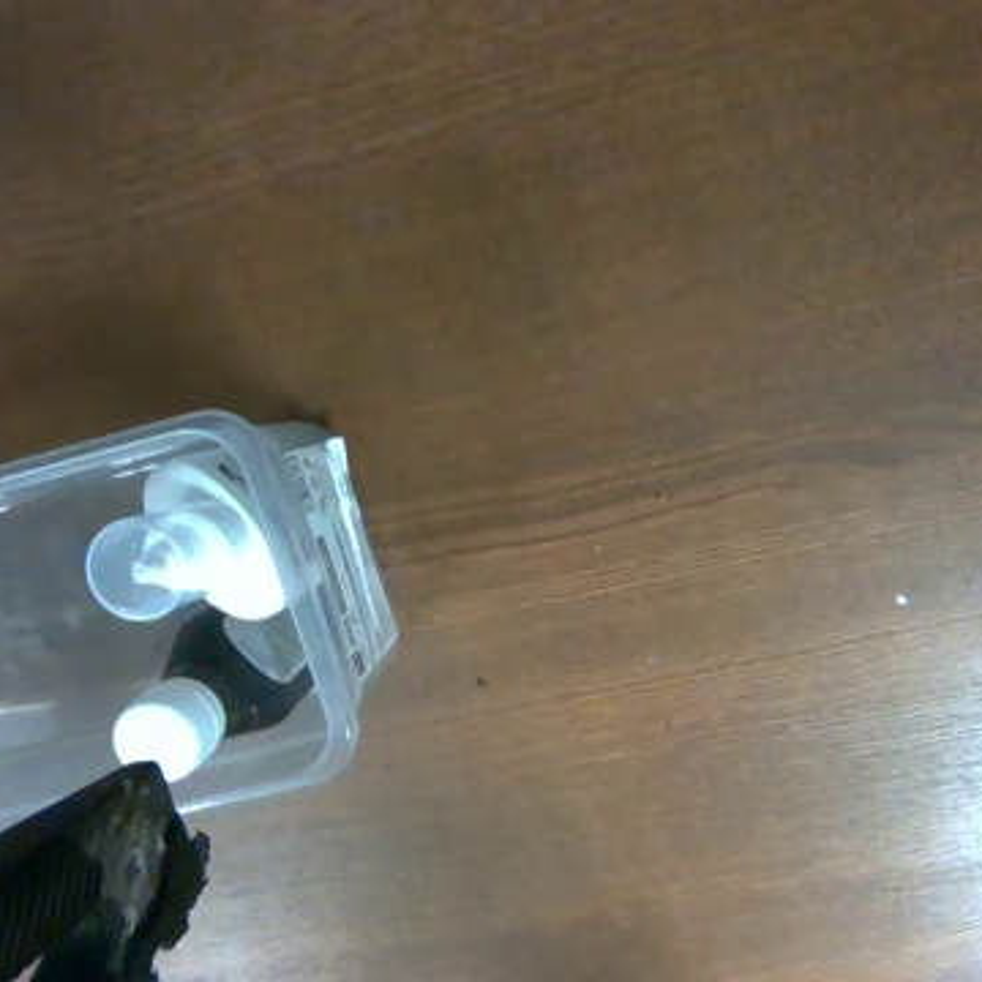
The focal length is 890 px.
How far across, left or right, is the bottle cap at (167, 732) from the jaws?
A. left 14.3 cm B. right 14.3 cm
A. left 14.3 cm
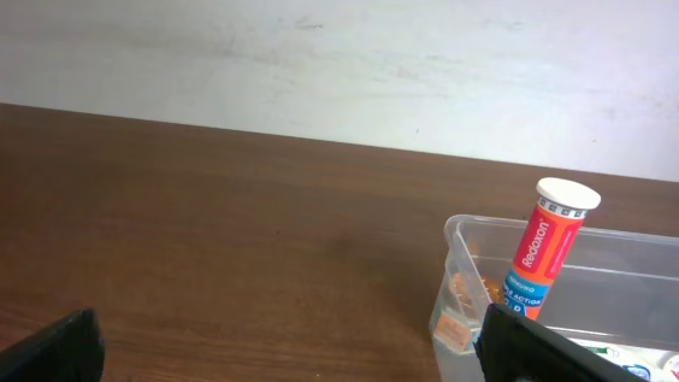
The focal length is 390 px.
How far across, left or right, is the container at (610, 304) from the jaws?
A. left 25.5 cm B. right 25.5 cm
B. right 25.5 cm
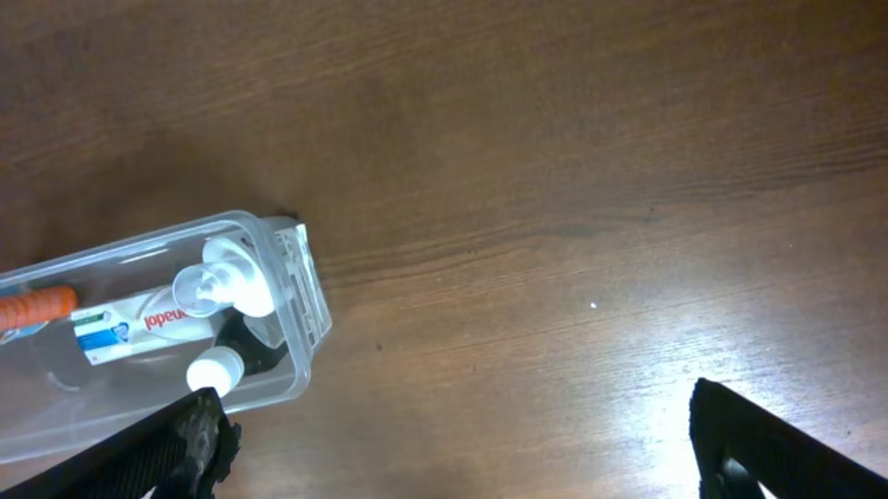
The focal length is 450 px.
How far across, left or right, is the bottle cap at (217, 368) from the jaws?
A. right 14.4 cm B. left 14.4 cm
B. left 14.4 cm
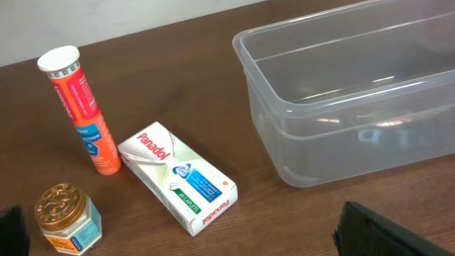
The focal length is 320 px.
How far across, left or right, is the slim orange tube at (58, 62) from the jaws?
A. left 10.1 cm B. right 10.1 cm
A. left 10.1 cm
